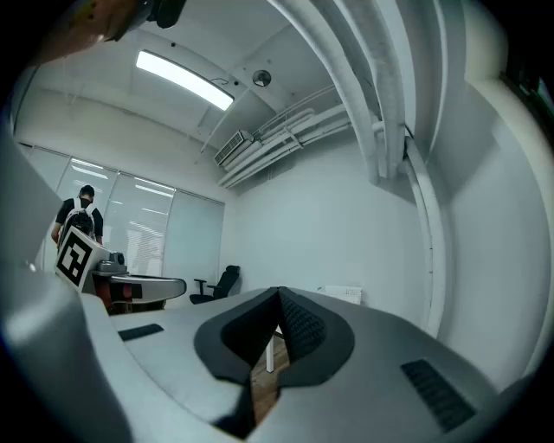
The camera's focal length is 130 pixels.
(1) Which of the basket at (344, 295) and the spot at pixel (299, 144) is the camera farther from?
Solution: spot at pixel (299, 144)
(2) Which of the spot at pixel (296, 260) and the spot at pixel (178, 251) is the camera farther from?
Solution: spot at pixel (178, 251)
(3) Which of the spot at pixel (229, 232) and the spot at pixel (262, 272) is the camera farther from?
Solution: spot at pixel (229, 232)
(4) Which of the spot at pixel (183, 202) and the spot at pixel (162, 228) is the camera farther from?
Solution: spot at pixel (183, 202)
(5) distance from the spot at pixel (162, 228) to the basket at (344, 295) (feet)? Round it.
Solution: 9
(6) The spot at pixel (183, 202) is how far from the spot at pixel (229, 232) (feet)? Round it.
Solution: 4
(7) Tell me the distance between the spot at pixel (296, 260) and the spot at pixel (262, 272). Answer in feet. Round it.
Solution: 2
